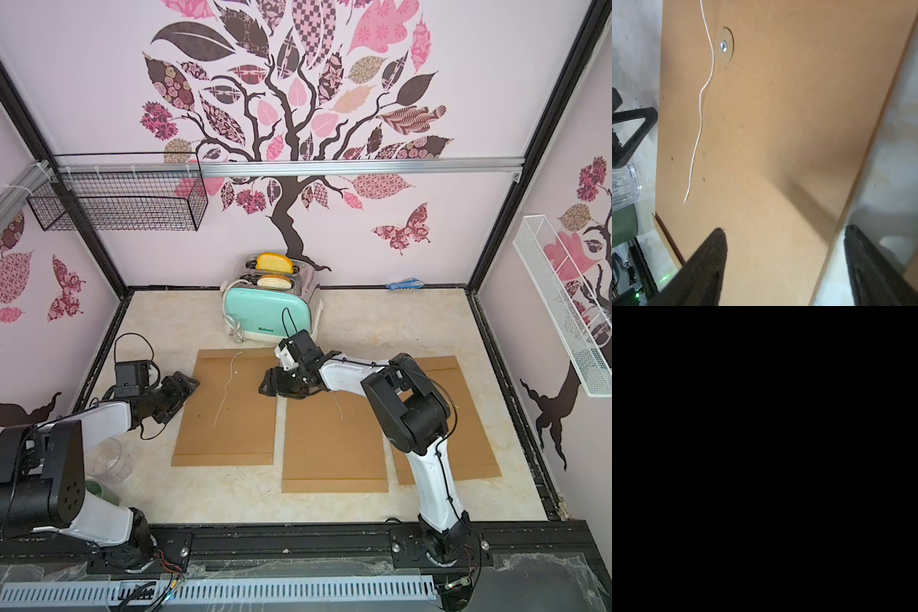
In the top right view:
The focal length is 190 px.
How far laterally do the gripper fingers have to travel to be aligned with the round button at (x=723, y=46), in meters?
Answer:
0.047 m to the left
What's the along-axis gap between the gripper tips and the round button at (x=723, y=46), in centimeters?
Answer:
9.0 cm
